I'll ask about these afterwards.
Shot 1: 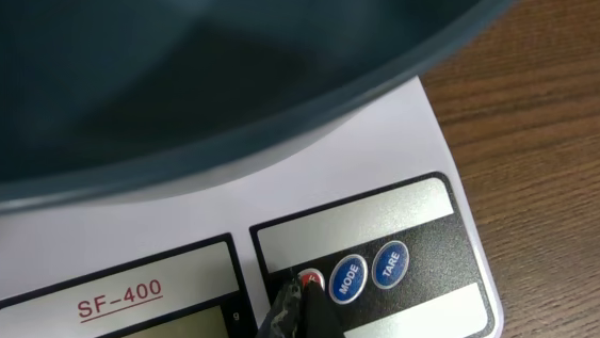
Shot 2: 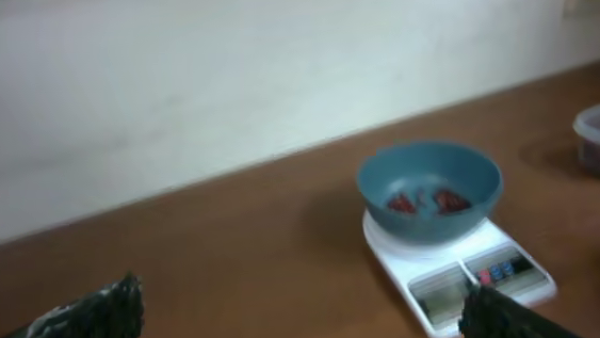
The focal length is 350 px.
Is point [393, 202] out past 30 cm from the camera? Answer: Yes.
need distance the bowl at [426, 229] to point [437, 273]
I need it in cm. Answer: I'd say 6.3 cm.
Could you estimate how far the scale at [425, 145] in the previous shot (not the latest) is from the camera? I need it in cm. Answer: That's 12.1 cm.
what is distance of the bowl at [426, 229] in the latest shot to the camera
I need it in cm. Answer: Looks like 36.9 cm.
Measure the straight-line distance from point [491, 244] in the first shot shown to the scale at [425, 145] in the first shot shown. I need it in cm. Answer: About 5.3 cm apart.
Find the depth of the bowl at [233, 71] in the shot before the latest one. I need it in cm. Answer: The bowl at [233, 71] in the shot before the latest one sits about 10.2 cm away.
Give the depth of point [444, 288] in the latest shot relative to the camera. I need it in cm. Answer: Its depth is about 37.6 cm.
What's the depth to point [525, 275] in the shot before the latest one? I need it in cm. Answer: Roughly 13.3 cm from the viewpoint.
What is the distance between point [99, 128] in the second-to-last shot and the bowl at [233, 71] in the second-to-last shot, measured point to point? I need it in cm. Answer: Looks like 3.9 cm.
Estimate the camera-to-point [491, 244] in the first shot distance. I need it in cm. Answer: Around 13.5 cm.
